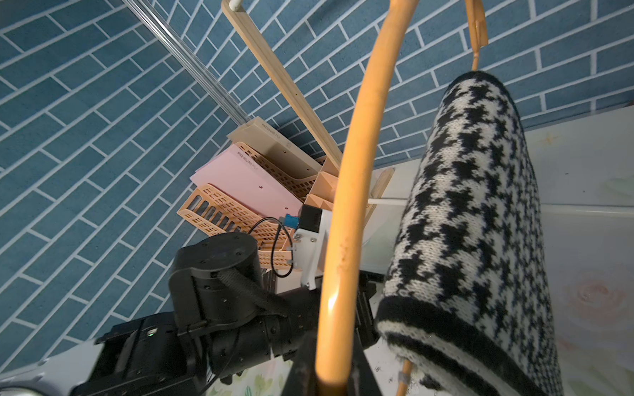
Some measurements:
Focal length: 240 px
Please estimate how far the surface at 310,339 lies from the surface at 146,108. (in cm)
Close to 75.3 centimeters.
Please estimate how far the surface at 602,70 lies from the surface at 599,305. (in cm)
Close to 35.4 centimeters.
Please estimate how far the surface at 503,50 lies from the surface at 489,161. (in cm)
Close to 42.3 centimeters.
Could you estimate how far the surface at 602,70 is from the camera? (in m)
It's about 0.377 meters away.
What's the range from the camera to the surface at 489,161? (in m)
About 0.131 meters.
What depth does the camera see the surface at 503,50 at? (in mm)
That's 413 millimeters.
